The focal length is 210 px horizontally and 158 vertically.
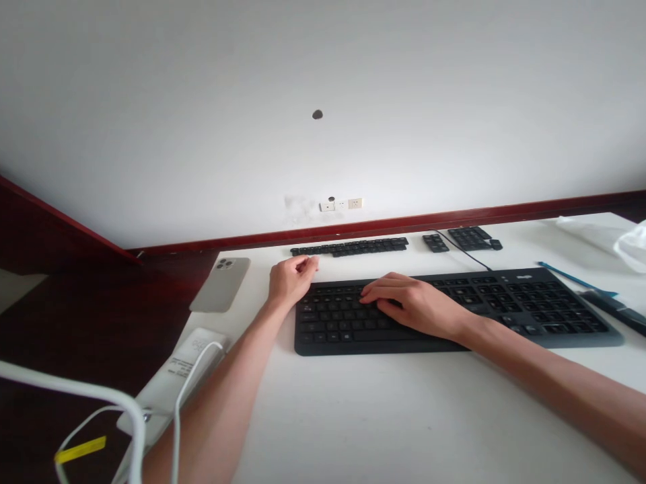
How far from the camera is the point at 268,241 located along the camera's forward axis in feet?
5.207

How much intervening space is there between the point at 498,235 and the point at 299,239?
1.202m

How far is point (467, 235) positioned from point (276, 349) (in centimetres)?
46.9

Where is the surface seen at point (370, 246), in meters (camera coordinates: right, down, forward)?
(0.104, 0.014, 0.464)

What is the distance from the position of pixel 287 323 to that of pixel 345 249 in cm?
22.8

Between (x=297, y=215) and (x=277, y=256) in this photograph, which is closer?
(x=277, y=256)

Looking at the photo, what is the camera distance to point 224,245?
5.322 ft

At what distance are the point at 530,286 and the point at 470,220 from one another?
1.267 m

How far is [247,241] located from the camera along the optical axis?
161.9cm

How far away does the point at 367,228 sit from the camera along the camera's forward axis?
1.480 m

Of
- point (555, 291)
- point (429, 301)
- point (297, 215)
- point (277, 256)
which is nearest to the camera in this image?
point (429, 301)

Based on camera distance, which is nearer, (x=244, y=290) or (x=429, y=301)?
(x=429, y=301)

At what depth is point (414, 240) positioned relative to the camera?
18.58 inches

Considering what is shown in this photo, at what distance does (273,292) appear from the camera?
1.148ft

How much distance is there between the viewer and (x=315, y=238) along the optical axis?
4.985 ft

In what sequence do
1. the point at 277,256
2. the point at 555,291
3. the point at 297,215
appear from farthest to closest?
1. the point at 297,215
2. the point at 277,256
3. the point at 555,291

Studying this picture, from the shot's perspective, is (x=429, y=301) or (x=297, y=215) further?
(x=297, y=215)

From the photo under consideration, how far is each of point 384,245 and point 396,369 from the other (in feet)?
0.927

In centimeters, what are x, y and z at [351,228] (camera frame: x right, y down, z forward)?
(20.0, -12.1, 148.0)

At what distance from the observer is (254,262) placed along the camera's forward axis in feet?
1.562

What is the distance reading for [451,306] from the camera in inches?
10.97

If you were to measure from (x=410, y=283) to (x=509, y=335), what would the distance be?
125mm

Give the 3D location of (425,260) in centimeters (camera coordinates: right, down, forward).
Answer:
(20.0, 4.8, 41.8)
